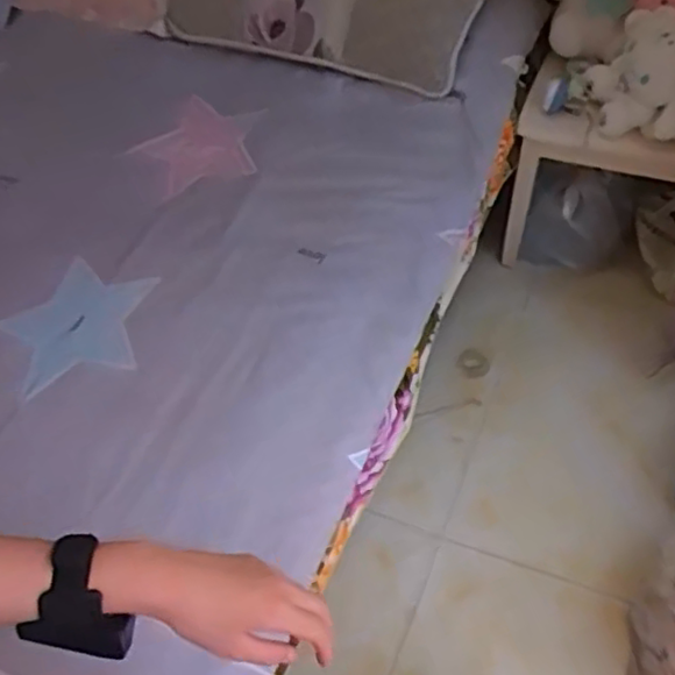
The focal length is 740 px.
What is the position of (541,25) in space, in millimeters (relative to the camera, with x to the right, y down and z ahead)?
(390, -596, 1407)

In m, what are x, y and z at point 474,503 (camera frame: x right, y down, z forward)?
(0.266, 0.323, 1.417)

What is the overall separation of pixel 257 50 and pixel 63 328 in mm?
621

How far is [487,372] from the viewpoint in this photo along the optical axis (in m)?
1.55

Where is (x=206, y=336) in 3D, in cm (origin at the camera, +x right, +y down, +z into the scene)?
(-18.7, 0.0, 106.8)

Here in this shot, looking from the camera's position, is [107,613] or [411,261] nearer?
[107,613]

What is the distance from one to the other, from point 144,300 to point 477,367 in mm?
748

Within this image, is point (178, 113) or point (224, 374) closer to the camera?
point (224, 374)

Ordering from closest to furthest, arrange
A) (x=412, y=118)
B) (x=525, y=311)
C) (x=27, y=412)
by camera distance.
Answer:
(x=27, y=412), (x=412, y=118), (x=525, y=311)

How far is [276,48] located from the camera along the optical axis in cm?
133.1

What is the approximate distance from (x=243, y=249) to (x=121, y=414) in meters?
0.31

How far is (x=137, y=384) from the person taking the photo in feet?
3.42

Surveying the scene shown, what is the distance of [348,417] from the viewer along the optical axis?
3.466 feet

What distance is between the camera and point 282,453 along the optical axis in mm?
1015

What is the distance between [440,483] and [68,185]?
0.88 meters

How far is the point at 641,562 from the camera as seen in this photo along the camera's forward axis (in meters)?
1.26

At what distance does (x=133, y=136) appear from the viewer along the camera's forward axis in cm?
139.3

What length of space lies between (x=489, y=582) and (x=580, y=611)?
0.17m

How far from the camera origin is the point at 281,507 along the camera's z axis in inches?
38.66

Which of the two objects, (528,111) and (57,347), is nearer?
(57,347)

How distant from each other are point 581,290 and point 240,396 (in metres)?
0.91

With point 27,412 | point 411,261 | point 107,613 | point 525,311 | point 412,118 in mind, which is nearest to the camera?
point 107,613

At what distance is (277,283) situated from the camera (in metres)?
1.13
